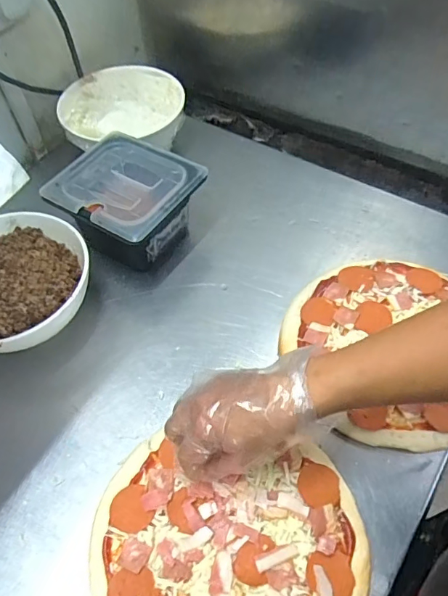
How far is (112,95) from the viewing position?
78.8 centimetres

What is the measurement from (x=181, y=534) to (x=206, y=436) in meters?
0.122

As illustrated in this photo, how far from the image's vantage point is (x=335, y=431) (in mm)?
506

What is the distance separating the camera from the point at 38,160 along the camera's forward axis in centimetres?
82.2

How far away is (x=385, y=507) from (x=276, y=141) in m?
0.645

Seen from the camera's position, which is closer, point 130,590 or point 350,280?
point 130,590

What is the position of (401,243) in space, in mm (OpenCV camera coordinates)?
(257, -77, 682)

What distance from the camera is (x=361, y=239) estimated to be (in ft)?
2.245

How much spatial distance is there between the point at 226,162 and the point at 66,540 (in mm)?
601

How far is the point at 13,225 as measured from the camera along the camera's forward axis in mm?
622

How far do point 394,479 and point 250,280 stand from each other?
30.8 centimetres

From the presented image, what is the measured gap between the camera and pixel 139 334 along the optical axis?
59.5 centimetres

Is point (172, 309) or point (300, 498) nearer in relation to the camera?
point (300, 498)

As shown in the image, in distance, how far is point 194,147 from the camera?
781mm

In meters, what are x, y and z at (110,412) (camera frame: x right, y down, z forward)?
(-0.135, 0.136, 0.537)

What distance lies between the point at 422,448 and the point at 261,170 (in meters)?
0.495

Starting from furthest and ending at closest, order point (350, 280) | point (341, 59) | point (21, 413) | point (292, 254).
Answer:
point (341, 59)
point (292, 254)
point (350, 280)
point (21, 413)

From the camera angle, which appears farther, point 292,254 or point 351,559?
point 292,254

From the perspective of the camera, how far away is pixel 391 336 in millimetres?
383

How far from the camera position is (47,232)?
0.626m

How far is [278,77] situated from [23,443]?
67.8 cm

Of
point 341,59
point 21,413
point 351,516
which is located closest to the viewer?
point 351,516

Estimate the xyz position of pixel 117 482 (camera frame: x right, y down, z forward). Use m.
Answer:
(-0.112, 0.193, 0.466)
